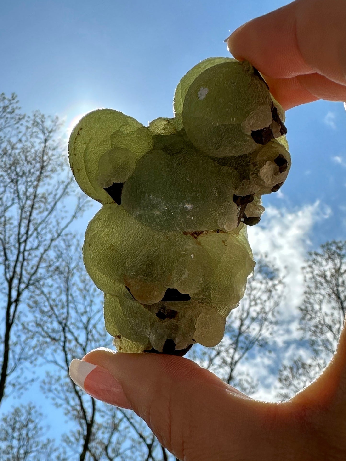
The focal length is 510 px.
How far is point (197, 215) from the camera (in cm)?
11.4
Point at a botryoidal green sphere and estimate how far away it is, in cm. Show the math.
Pixel: (179, 205)
Endpoints: (135, 350), (225, 57)
Span in the image = sqrt((225 - 135)^2 + (350 - 57)^2) = 307 px
Physical span ≈ 7.0 cm
Depth = focal length * physical span / span in the image = 510 * 7.0 / 307 = 11.6 cm
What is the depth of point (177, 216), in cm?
11.4
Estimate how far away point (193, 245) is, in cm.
11.8
